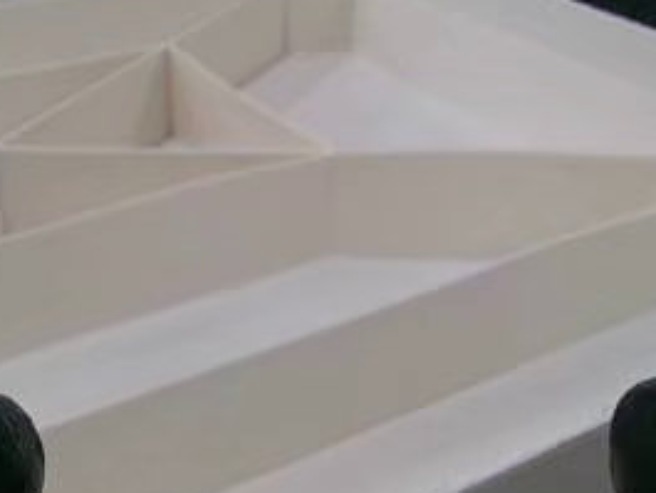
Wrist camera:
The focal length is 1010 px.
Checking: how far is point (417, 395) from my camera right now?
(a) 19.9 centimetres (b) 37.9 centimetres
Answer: (a) 19.9 centimetres
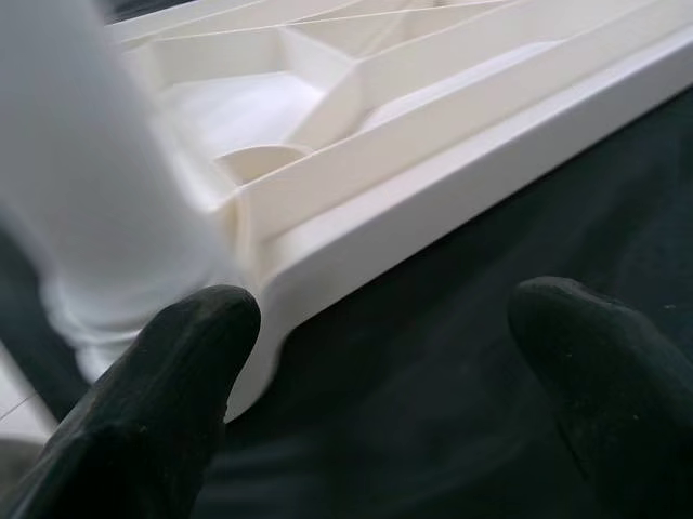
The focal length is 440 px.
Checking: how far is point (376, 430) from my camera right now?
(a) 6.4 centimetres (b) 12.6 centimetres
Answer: (b) 12.6 centimetres
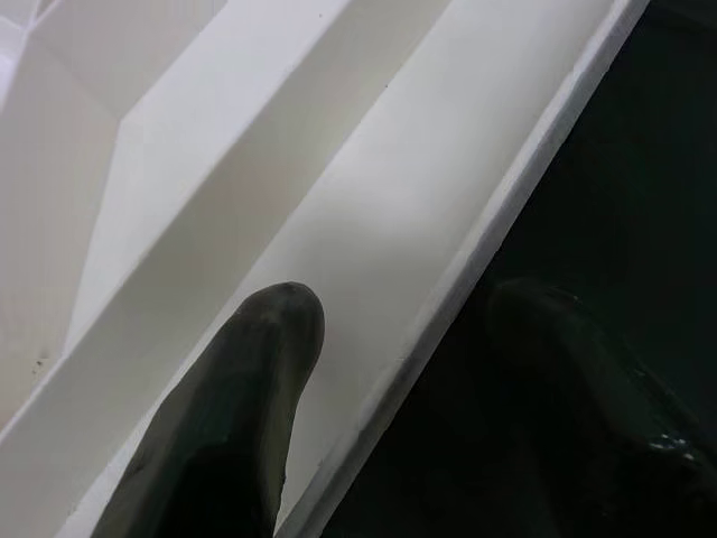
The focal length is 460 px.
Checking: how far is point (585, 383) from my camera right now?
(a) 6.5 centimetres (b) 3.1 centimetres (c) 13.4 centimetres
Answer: (a) 6.5 centimetres
